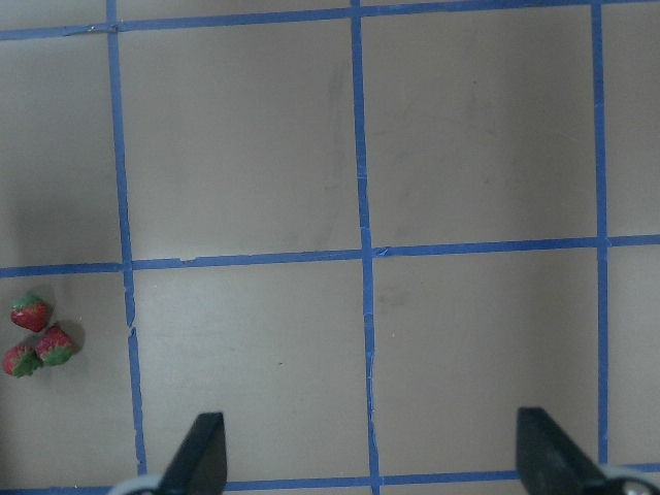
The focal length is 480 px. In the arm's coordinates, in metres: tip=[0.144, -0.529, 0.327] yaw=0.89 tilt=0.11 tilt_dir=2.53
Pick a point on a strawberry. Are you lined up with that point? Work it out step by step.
Strawberry: pixel (31, 314)
Spot straight below the gripper: (349, 306)
Error right in the image ≈ -0.311 m
Error up in the image ≈ 0.001 m
Image right, in the arm's axes = (cos(yaw), sin(yaw)) = (cos(0.89), sin(0.89)) = (0.629, 0.777)
Image up, in the arm's axes = (-sin(yaw), cos(yaw)) = (-0.777, 0.629)
Move = error right · image right + error up · image up = -0.311 · (0.629, 0.777) + 0.001 · (-0.777, 0.629) = (-0.196, -0.241) m
Target = tip + move = (0.144, -0.529) + (-0.196, -0.241) = (-0.052, -0.770) m
Length of the move = √((-0.196)² + (-0.241)²) = 0.311 m
Lined up (within 0.02 m)? 0.311 ≥ 0.02, so no
